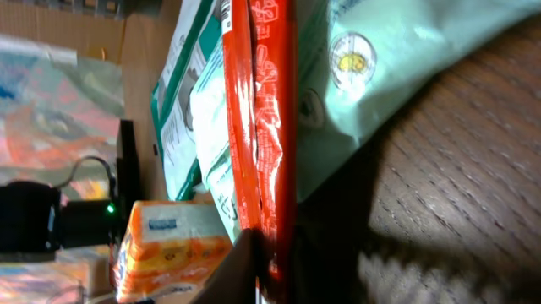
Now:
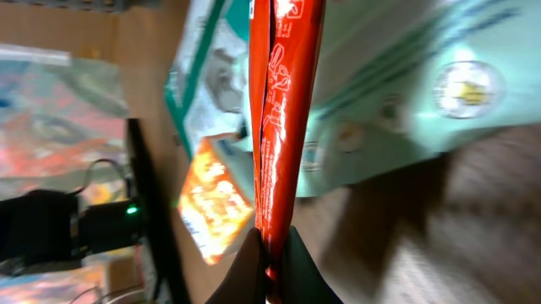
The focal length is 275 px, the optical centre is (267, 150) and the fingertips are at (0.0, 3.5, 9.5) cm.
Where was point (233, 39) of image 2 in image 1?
[202, 61]
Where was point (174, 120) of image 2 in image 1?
[155, 129]
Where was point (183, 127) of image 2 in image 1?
[161, 137]
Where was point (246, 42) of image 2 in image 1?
[211, 63]
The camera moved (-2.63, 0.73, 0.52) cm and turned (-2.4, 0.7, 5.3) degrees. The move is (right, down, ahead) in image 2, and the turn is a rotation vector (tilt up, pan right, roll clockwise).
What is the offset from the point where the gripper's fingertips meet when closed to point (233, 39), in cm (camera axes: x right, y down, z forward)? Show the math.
In image 1: (202, 61)
Lens distortion: small
Corrected for the turn = (202, 61) rotated by (2.4, -0.7, -5.3) degrees = (189, 55)
Disparity in x = 189 − 233 = -44 px
Pixels from centre = 189 − 267 = -78 px
Depth = (focal length × move right − pixels from centre × move ahead) / disparity = (275 × (-2.63) − (-78) × 0.52) / (-44) = (-723.25 − (-40.56)) / (-44) = -682.69 / (-44) = 15.5 cm
Right of the camera = (x − centre x) × depth / focal length = (233 − 267) × 15.5 / 275 = -1.9 cm
Down from the camera = (y − centre y) × depth / focal length = (39 − 150) × 15.5 / 275 = -6.3 cm
Offset = (right, down, depth) − fingertips = (-1.9, -6.3, 15.5) − (0.0, 3.5, 9.5) = (-1.9, -9.8, 6.0) cm
If I closed now, would that point be between the fingertips? no
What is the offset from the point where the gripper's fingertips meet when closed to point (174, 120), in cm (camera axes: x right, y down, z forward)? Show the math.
In image 1: (155, 129)
Lens distortion: small
Corrected for the turn = (155, 129) rotated by (2.4, -0.7, -5.3) degrees = (149, 128)
Disparity in x = 149 − 174 = -25 px
Pixels from centre = 149 − 267 = -118 px
Depth = (focal length × move right − pixels from centre × move ahead) / disparity = (275 × (-2.63) − (-118) × 0.52) / (-25) = (-723.25 − (-61.36)) / (-25) = -661.89 / (-25) = 26.5 cm
Right of the camera = (x − centre x) × depth / focal length = (174 − 267) × 26.5 / 275 = -9.0 cm
Down from the camera = (y − centre y) × depth / focal length = (120 − 150) × 26.5 / 275 = -2.9 cm
Offset = (right, down, depth) − fingertips = (-9.0, -2.9, 26.5) − (0.0, 3.5, 9.5) = (-9.0, -6.4, 17.0) cm
If I closed now, would that point be between the fingertips? no
